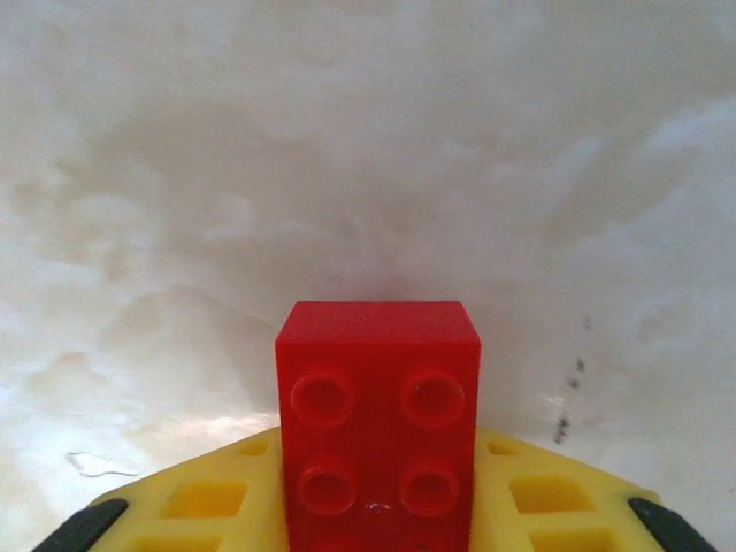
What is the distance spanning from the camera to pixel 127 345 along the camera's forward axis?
0.343ft

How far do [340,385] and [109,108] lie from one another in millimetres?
74

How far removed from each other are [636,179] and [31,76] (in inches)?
4.83

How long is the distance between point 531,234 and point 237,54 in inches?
2.67

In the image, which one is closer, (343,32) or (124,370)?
(343,32)

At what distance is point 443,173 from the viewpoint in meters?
0.089

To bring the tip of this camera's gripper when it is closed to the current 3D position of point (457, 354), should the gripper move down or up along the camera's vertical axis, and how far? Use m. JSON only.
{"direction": "up", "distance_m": 0.024}

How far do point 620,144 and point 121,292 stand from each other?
109 mm

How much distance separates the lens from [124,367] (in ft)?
0.348

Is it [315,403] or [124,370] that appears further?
[124,370]

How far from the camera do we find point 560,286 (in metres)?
0.093

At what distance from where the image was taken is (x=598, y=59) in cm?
8.2

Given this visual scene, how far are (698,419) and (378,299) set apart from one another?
74 mm

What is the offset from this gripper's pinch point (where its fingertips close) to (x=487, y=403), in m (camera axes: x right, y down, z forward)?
(0.026, -0.008, 0.007)

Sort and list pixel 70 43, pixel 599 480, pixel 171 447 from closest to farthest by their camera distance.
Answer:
1. pixel 599 480
2. pixel 70 43
3. pixel 171 447

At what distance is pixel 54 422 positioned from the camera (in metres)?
0.112

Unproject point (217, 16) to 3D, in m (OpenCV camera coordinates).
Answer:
(-0.029, -0.051, 0.086)

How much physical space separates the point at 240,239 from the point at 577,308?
72 millimetres

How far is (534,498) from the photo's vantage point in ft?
0.233

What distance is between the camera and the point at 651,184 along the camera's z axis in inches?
3.41

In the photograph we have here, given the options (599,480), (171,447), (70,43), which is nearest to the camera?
(599,480)

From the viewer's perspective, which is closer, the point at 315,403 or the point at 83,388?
the point at 315,403

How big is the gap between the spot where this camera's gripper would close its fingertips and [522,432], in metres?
0.035

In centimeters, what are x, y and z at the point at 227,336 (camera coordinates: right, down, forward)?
(-3.2, 1.3, 10.2)

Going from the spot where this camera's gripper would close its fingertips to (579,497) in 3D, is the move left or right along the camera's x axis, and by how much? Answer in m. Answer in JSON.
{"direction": "right", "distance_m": 0.030}

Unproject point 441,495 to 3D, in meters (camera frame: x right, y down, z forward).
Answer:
(0.012, 0.035, 0.074)

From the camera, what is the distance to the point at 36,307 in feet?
0.342
